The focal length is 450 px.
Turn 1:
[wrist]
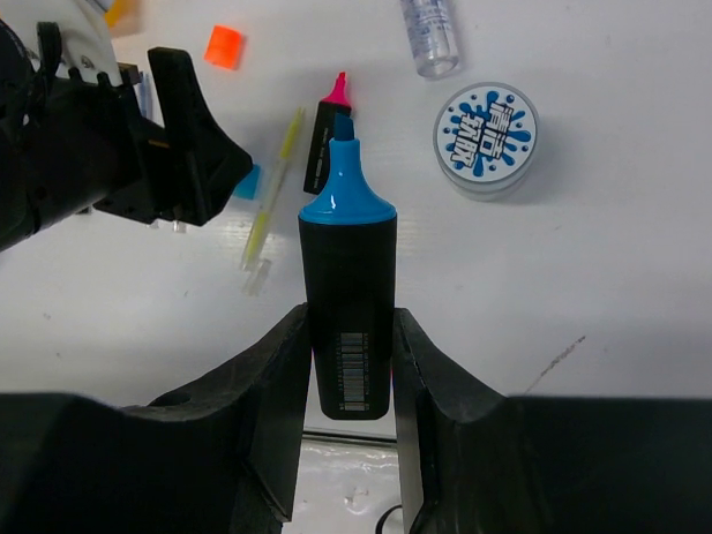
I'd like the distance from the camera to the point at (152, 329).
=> 0.422 metres
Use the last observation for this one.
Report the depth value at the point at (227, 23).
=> 0.395 metres
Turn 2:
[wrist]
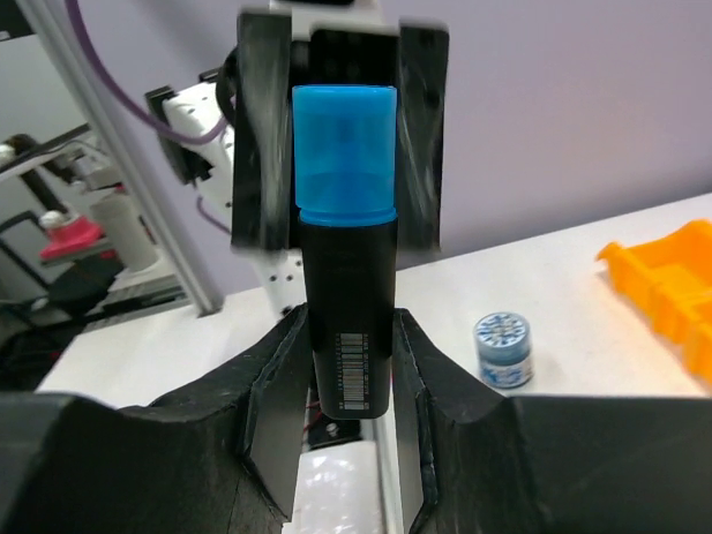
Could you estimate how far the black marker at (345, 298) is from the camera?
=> 0.128 metres
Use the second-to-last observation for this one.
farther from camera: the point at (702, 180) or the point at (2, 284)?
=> The point at (2, 284)
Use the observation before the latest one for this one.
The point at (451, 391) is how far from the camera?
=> 0.080 metres
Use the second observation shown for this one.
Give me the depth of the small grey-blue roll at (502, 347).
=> 0.517 metres
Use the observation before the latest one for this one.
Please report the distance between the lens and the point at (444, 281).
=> 0.346 metres
